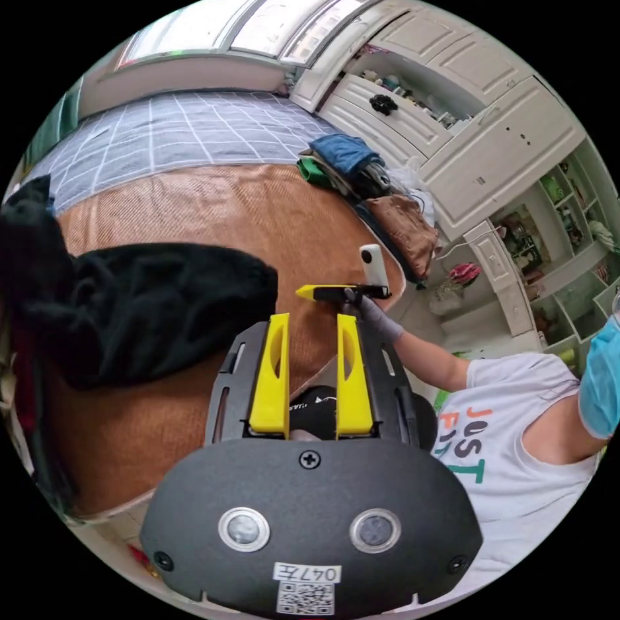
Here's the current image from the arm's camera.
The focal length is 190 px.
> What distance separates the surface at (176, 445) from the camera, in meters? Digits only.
0.222
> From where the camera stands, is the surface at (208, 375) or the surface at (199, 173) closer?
surface at (208, 375)
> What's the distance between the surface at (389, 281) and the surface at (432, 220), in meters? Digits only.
0.885
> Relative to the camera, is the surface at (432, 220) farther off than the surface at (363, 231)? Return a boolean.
True
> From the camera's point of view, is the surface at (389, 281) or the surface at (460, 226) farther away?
surface at (460, 226)
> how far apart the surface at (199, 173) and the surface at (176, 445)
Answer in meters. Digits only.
0.780
